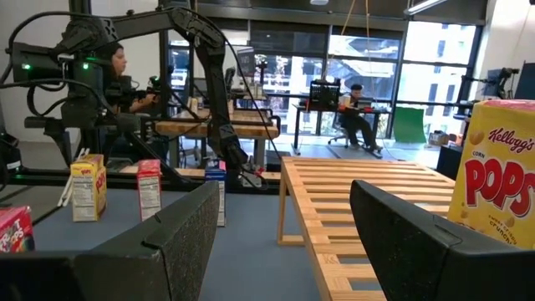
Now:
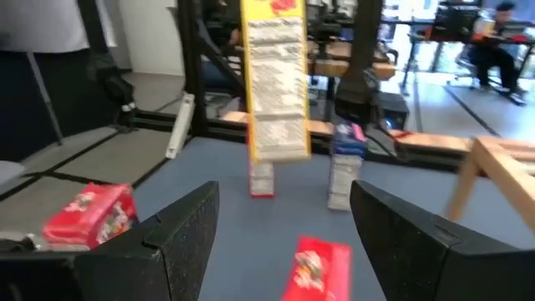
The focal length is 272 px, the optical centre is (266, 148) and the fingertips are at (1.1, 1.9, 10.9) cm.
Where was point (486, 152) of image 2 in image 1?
[286, 171]
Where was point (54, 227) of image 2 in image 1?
out of view
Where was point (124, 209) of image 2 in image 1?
[22, 226]
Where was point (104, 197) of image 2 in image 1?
[6, 214]
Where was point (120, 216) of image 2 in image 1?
[18, 231]
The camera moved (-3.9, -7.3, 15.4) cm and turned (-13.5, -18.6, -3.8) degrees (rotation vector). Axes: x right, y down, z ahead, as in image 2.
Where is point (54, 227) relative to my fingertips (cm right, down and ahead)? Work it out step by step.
Match in image 1: out of view, so can't triangulate
Depth ~ 23.1 cm
Right of the camera ~ -18.2 cm
Down from the camera ~ 6.8 cm
From the fingertips = (right, down, depth) - fingertips = (-18.2, 6.8, 23.1) - (1.1, 1.9, 10.9) = (-19.3, 4.9, 12.2) cm
Between the fingers? no
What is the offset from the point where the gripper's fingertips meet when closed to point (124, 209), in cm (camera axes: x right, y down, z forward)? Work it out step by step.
Match in image 1: (22, 226)
Lens distortion: small
With the camera's turn undone = (22, 226) rotated by (13.5, 18.6, 3.8) degrees = (152, 141)
Shift in y = 141 - 209 = -68 px
Pixels from centre = 141 - 148 = -7 px
Depth = (focal length * move down - pixels from centre * move ahead) / shift = (272 * (-7.3) - (-7) * 15.4) / (-68) = (-1985.6 - (-107.8)) / (-68) = -1877.8 / (-68) = 27.6 cm
Right of the camera = (x - centre x) * depth / focal length = (124 - 266) * 27.6 / 272 = -14.4 cm
Down from the camera = (y - centre y) * depth / focal length = (209 - 148) * 27.6 / 272 = 6.2 cm
From the fingertips = (right, down, depth) - fingertips = (-14.4, 6.2, 27.6) - (1.1, 1.9, 10.9) = (-15.5, 4.3, 16.7) cm
Between the fingers? no
